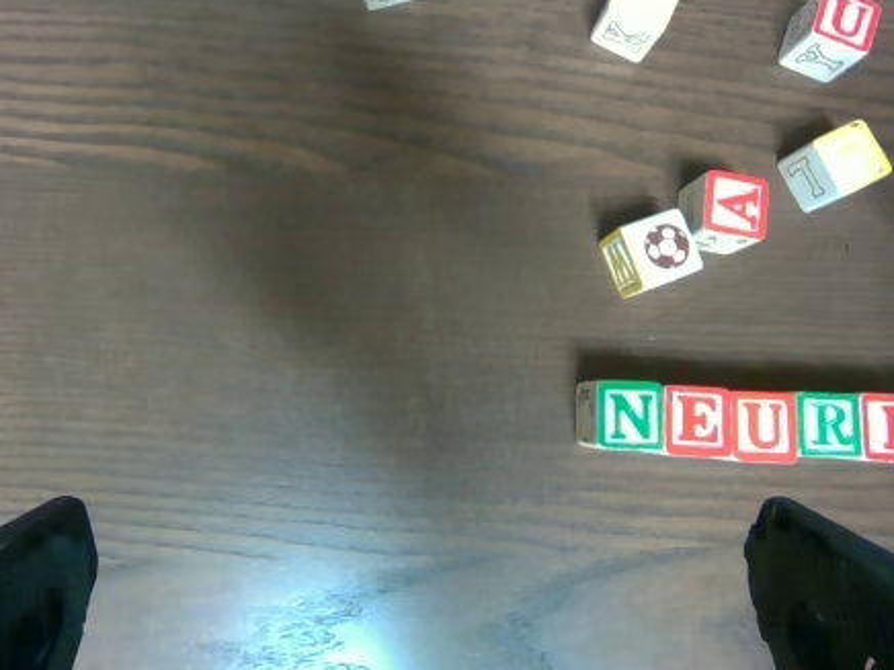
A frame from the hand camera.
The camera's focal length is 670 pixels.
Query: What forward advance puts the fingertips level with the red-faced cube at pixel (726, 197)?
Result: 22.5 cm
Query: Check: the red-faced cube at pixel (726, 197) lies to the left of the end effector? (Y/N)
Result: N
